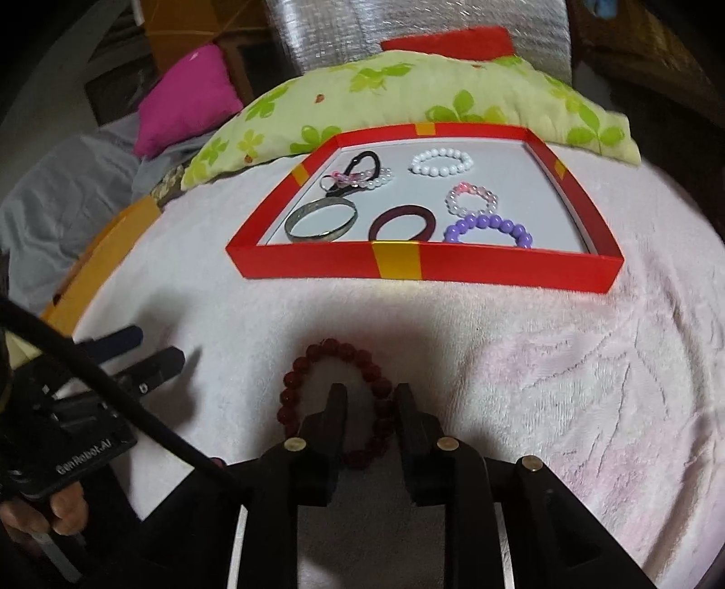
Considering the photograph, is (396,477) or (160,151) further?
(160,151)

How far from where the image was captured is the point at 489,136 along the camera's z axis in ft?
0.913

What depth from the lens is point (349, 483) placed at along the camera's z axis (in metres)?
0.106

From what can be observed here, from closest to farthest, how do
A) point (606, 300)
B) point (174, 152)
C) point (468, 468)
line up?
point (468, 468) → point (606, 300) → point (174, 152)

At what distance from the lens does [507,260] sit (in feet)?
0.436

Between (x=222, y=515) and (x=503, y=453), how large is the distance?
0.106m

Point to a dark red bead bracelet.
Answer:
[317,357]

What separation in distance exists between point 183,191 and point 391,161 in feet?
1.732

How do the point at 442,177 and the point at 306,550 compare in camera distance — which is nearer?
the point at 306,550

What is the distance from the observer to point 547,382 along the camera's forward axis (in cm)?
11.0

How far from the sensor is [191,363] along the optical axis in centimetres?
16.8

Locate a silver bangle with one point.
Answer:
[322, 221]

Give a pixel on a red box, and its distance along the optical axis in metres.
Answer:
(498,271), 0.141 metres

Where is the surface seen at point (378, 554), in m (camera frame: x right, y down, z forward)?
(0.004, 0.097, 0.084)

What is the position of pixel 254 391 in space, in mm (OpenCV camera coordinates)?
(-63, 41, 144)

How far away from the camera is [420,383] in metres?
0.127

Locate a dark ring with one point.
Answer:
(402, 224)

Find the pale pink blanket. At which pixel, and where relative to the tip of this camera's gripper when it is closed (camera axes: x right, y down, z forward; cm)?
(565,384), offset (9.4, -0.5, -2.3)

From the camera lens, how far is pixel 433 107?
0.304 meters

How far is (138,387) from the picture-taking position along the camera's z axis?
108 mm

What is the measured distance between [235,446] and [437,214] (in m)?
0.205

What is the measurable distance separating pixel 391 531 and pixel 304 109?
0.518 meters
